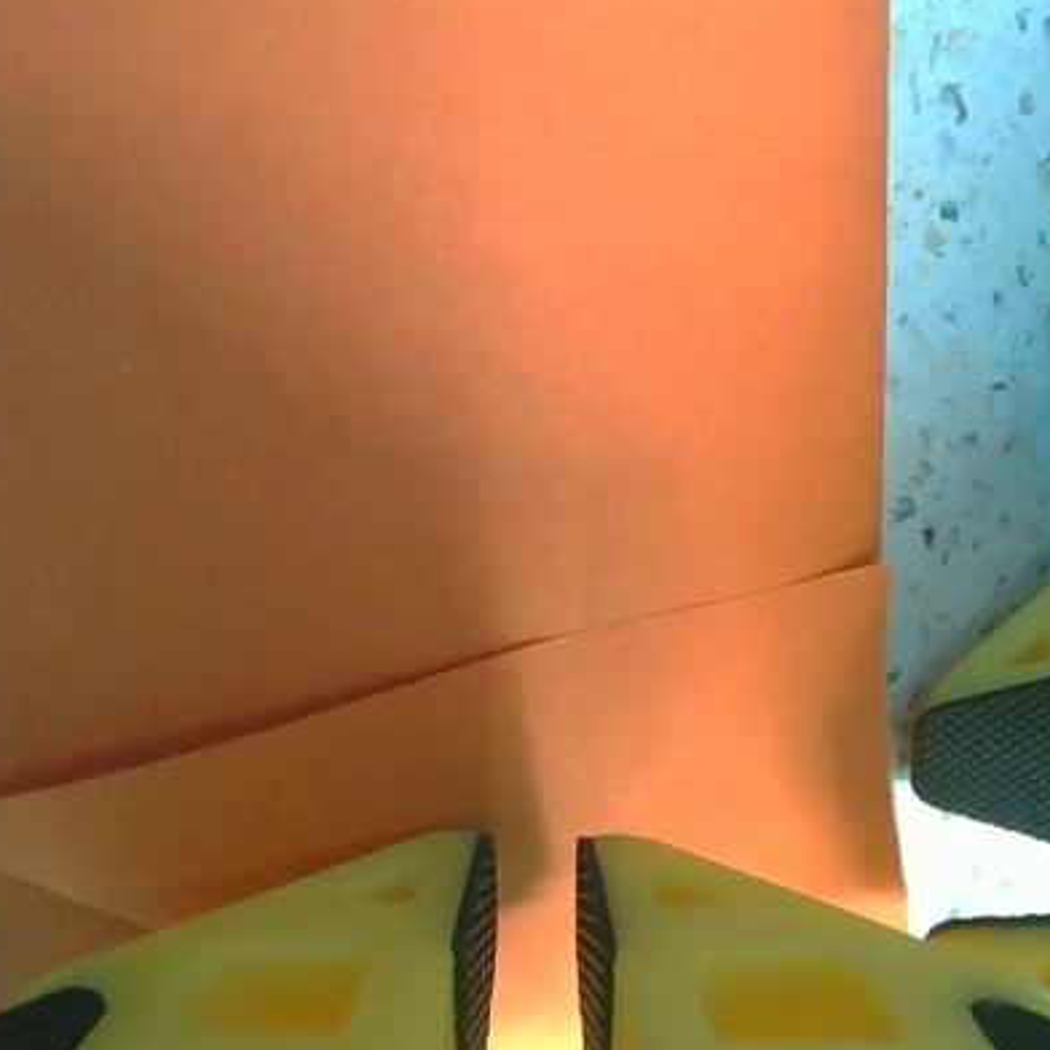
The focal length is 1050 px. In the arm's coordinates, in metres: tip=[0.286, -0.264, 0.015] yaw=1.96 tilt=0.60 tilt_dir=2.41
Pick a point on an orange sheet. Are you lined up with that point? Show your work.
Orange sheet: pixel (274, 320)
Going straight down, the gripper lands at: (510, 857)
Offset right in the picture ≈ -0.019 m
Offset up in the picture ≈ 0.050 m
Picture right, in the arm's axes = (cos(yaw), sin(yaw)) = (cos(1.96), sin(1.96)) = (-0.379, 0.925)
Picture up, in the arm's axes = (-sin(yaw), cos(yaw)) = (-0.925, -0.379)
Move = offset right * picture right + offset up * picture up = -0.019 * (-0.379, 0.925) + 0.050 * (-0.925, -0.379) = (-0.039, -0.037) m
Goal = tip + move = (0.286, -0.264) + (-0.039, -0.037) = (0.247, -0.301) m
Distance to move = sqrt((-0.039)^2 + (-0.037)^2) = 0.054 m
Lined up (within 0.02 m)? 0.054 >= 0.02, so no
